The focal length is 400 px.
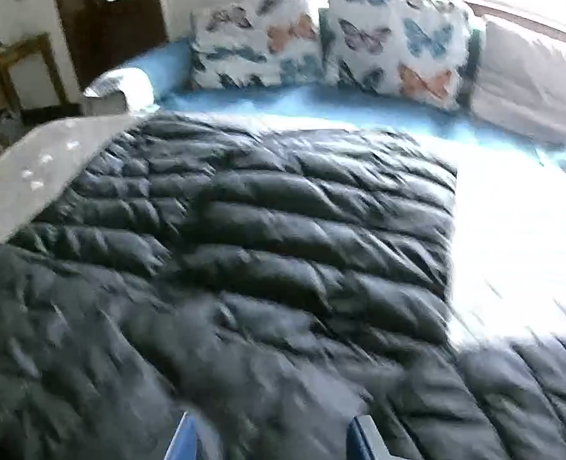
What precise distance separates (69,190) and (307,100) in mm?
1115

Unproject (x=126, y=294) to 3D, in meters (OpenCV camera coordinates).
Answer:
(-0.111, 0.043, 0.263)

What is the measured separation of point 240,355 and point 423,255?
14.3 cm

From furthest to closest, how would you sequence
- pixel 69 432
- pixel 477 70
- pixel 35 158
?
pixel 477 70, pixel 35 158, pixel 69 432

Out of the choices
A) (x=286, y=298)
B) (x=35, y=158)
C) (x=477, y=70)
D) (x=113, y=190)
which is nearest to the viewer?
(x=286, y=298)

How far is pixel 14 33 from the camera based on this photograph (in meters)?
1.904

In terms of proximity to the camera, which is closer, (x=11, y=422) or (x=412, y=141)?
(x=11, y=422)

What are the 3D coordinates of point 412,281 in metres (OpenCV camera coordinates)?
(0.086, 0.032, 0.252)

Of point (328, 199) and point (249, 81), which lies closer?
point (328, 199)

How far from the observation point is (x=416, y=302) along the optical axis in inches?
9.36

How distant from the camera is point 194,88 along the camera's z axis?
1.563m

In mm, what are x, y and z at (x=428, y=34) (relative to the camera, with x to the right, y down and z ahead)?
(517, -732, 1245)

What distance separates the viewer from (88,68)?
2102 millimetres

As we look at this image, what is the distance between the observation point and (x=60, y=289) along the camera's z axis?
0.825 ft

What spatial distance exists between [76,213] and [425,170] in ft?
1.043

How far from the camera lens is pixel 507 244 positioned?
32.3cm

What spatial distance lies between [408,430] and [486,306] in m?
0.139

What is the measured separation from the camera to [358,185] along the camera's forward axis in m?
0.318

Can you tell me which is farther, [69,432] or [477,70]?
[477,70]

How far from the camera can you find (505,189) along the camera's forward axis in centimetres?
39.4

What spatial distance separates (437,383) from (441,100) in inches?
53.17

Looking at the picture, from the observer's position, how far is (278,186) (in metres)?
0.316

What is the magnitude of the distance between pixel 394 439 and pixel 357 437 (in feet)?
0.318
